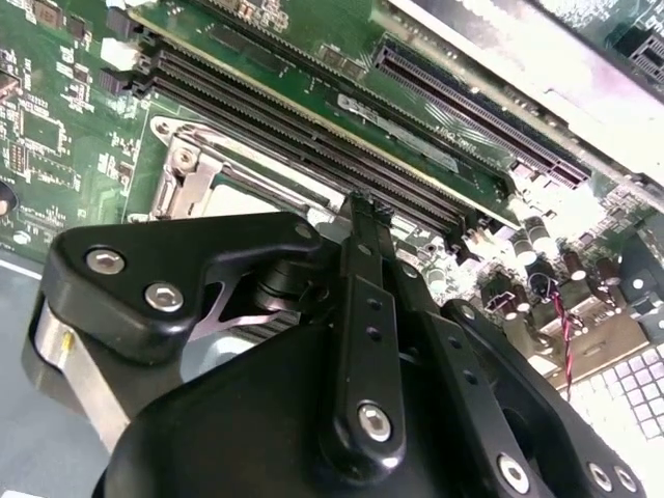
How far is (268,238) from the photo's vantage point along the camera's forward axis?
0.103 metres

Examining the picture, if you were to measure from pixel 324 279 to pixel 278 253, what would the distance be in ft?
0.052

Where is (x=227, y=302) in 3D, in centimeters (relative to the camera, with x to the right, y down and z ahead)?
(-2.6, 1.4, 10.4)

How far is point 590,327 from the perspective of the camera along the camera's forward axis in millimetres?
192

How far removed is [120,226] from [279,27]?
0.089 meters

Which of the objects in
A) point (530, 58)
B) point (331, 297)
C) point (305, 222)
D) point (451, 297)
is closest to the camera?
point (530, 58)

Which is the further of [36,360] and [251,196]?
[251,196]

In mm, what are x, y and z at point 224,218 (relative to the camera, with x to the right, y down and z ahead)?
(-26, -7, 102)

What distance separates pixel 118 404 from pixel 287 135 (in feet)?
0.388

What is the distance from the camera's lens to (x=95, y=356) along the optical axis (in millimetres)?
67

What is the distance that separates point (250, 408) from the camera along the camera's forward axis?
0.063 m

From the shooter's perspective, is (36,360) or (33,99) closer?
(36,360)

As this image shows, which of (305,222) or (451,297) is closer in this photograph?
(305,222)

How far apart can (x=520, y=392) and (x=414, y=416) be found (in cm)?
3.4

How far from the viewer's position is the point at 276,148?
0.519ft

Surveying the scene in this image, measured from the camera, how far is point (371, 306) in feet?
0.304

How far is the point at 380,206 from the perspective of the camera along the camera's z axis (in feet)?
0.541

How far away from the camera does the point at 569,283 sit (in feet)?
0.637

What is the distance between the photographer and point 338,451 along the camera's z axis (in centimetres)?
5.9

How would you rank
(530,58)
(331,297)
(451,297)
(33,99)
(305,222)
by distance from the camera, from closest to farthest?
(530,58) < (331,297) < (305,222) < (33,99) < (451,297)

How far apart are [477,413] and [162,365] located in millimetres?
56

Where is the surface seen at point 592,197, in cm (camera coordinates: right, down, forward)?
(10.6, -2.0, 16.4)

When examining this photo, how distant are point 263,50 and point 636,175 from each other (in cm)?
10.5
